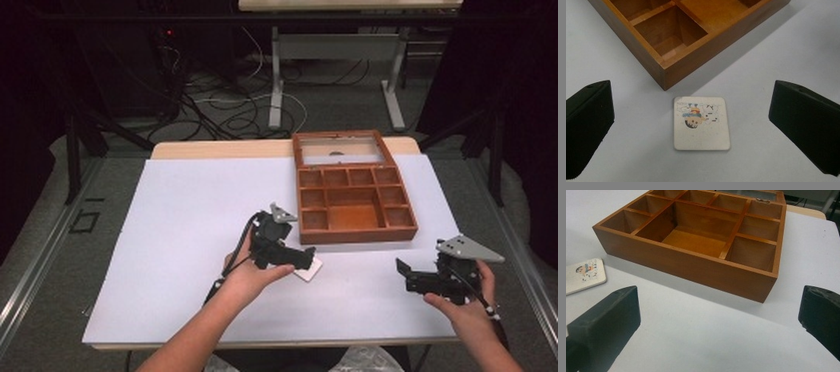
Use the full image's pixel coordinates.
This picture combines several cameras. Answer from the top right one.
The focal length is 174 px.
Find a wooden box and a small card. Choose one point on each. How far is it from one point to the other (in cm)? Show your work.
Wooden box: at (686, 26), depth ≈ 20.4 cm
Small card: at (702, 123), depth ≈ 18.4 cm
Difference in the image plane ≈ 11.0 cm
Depth difference = 20.4 - 18.4 = 2.0 cm
Straight-line distance = √(difference in the image plane² + depth difference²) = √(11.0² + 2.0²) = 11.2 cm
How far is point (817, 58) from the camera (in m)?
0.239
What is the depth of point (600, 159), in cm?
16.8
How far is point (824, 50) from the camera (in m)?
0.246
